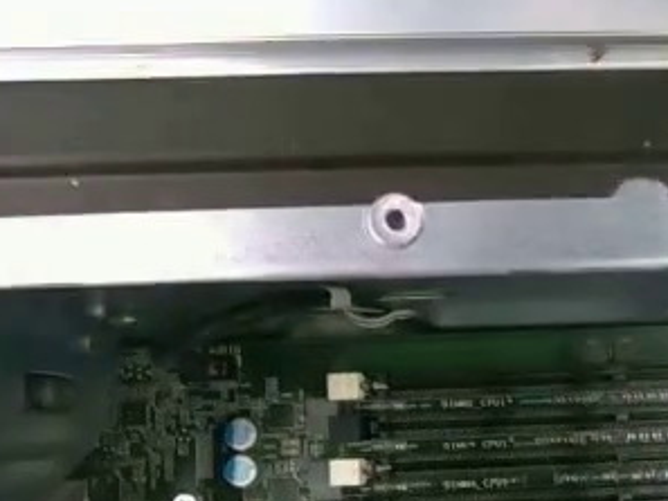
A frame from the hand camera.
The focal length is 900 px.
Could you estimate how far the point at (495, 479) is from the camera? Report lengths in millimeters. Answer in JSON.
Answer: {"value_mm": 222}
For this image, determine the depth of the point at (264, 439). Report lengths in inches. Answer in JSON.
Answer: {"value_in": 9.0}
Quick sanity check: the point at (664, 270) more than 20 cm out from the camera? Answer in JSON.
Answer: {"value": false}
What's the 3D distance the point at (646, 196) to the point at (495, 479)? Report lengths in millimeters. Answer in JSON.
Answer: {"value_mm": 154}
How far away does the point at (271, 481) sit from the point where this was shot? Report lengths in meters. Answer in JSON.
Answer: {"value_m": 0.225}
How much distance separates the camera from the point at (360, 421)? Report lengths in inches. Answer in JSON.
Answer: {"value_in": 8.2}
